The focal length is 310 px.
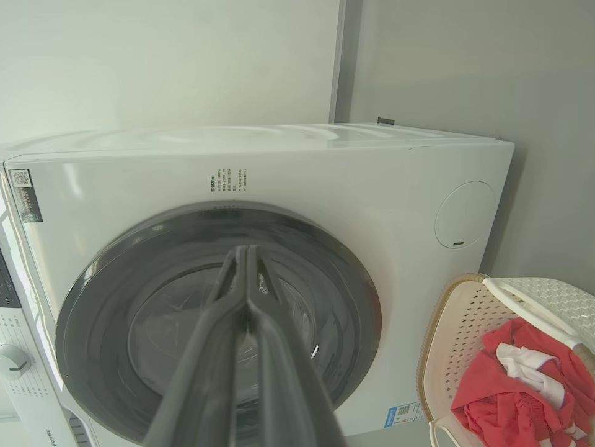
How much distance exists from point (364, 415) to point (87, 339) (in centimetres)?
54.3

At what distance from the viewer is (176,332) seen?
473 millimetres

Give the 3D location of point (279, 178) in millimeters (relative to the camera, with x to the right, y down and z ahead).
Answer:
(-24, -60, 416)

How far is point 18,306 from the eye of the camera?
0.419 meters

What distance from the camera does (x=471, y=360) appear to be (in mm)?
521

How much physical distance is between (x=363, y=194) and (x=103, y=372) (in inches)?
18.54

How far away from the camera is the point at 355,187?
0.446 metres

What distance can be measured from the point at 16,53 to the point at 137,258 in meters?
0.870

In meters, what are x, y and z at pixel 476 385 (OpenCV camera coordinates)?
(0.267, 0.242, 0.463)

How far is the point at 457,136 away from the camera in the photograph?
546 millimetres

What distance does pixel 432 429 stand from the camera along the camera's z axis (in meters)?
0.497

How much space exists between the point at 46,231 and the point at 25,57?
78.0cm

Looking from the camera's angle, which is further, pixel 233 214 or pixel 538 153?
pixel 538 153

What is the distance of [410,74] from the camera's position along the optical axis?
2.586 feet

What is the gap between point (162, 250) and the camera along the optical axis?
38.2cm

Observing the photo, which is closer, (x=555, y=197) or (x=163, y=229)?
(x=163, y=229)

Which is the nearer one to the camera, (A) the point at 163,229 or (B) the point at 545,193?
(A) the point at 163,229
